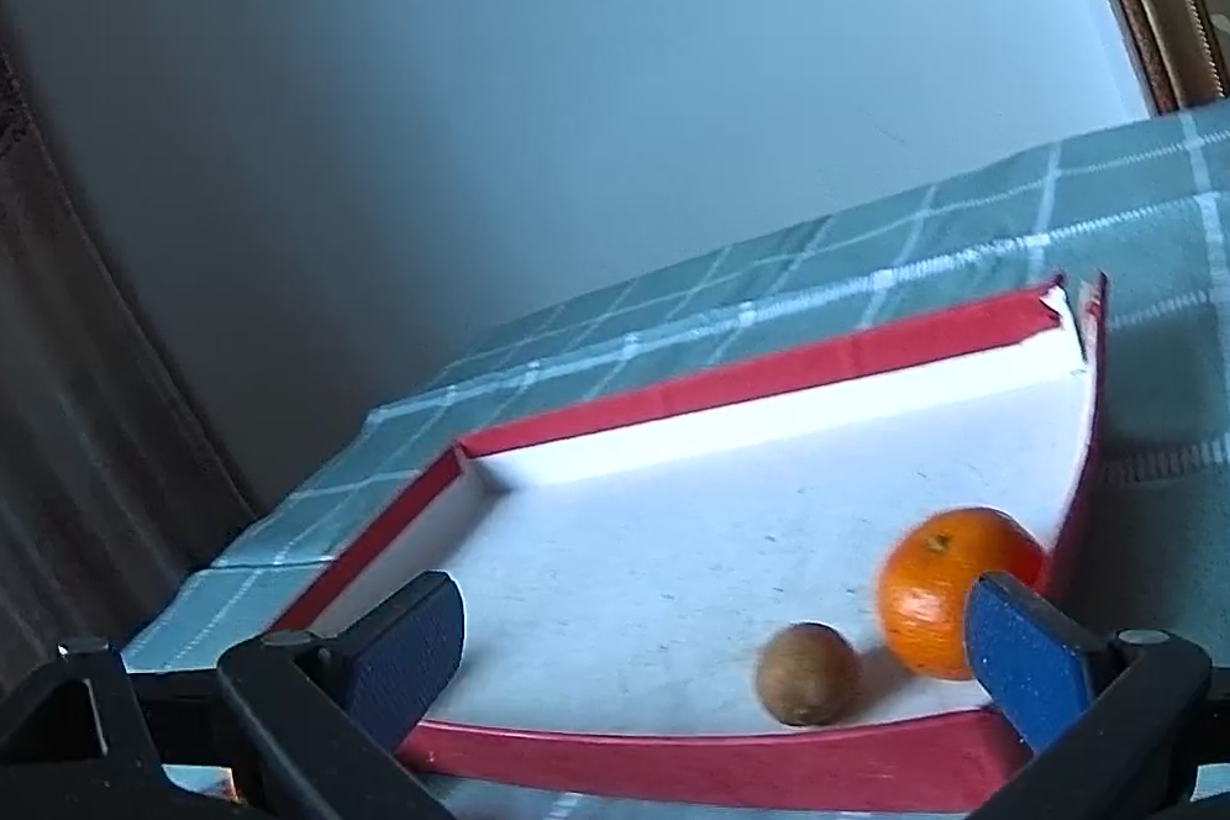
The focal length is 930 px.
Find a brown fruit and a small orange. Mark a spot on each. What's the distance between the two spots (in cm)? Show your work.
Brown fruit: pixel (810, 671), depth: about 21.8 cm
Small orange: pixel (926, 581), depth: about 20.8 cm
Difference in the image plane: about 3.6 cm
Depth difference = 21.8 - 20.8 = 1.0 cm
Straight-line distance = sqrt(difference in the image plane^2 + depth difference^2) = sqrt(3.6^2 + 1.0^2) = 3.7 cm
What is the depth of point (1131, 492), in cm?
25.1
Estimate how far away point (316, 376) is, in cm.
110.5
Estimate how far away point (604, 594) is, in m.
0.331
